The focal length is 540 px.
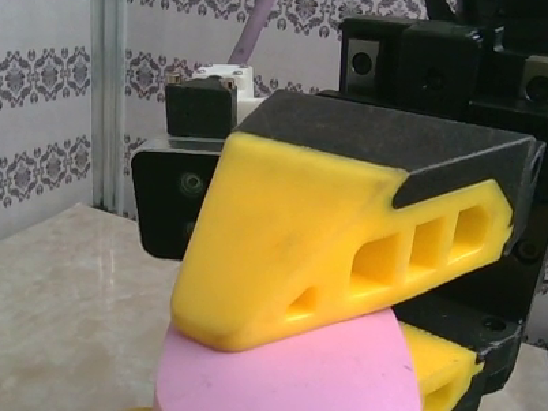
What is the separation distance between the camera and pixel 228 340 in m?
0.079

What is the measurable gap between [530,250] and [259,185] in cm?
7.7

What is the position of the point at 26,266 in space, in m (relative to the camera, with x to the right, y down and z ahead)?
(-0.309, 0.077, 0.665)

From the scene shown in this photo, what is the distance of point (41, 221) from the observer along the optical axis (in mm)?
803

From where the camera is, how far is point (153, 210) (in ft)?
0.609

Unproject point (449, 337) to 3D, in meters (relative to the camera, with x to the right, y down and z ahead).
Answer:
(0.042, 0.032, 0.127)

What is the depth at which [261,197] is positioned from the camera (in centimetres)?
8.7

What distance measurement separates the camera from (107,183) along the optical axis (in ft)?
2.940

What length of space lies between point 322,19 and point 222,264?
673mm

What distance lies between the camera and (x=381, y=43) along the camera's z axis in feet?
0.463

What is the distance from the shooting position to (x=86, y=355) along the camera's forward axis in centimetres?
52.8

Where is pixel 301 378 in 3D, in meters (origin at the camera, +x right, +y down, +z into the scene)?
(0.004, 0.025, 0.075)

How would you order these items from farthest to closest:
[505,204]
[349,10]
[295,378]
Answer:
[349,10]
[505,204]
[295,378]

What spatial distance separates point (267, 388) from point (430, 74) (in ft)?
0.299

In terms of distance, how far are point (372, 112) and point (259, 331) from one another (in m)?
0.051

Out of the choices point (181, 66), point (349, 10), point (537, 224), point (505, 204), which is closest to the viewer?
point (505, 204)

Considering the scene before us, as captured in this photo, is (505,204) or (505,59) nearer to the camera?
(505,204)

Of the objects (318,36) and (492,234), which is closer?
(492,234)

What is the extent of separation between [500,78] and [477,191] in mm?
47

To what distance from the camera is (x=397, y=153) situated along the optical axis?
0.088m

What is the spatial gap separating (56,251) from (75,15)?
0.334 meters

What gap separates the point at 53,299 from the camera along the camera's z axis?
0.607 m

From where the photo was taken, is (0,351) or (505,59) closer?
(505,59)
